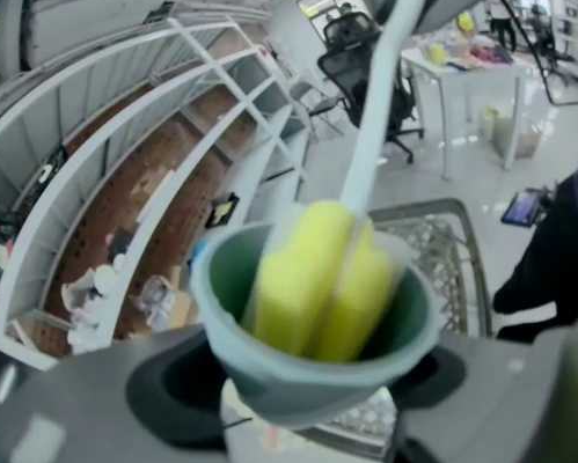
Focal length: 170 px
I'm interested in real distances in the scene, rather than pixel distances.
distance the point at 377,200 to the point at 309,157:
4 feet
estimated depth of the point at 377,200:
4 feet
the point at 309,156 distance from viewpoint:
7 feet
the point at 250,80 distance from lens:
6 feet
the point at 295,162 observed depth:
6 feet
